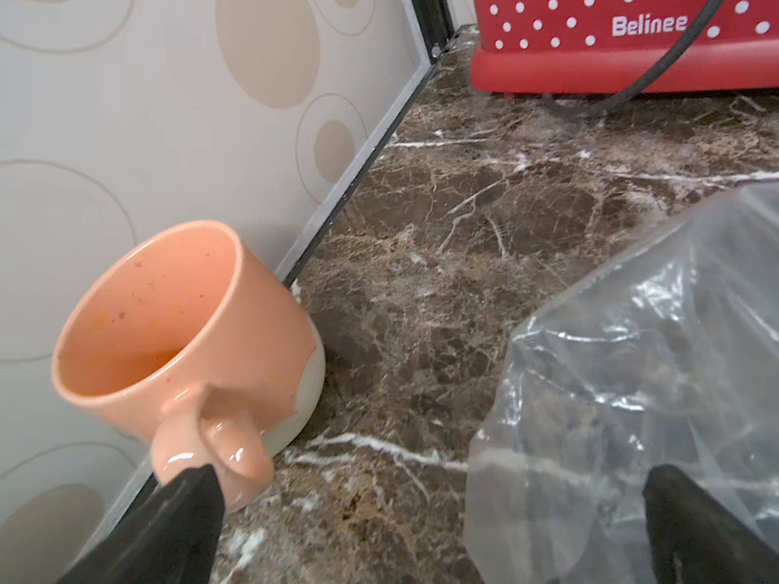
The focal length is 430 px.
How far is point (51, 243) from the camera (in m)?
0.246
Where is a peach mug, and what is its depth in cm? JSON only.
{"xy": [190, 356], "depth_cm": 16.3}
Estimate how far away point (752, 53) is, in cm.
25.8
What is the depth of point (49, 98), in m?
0.238
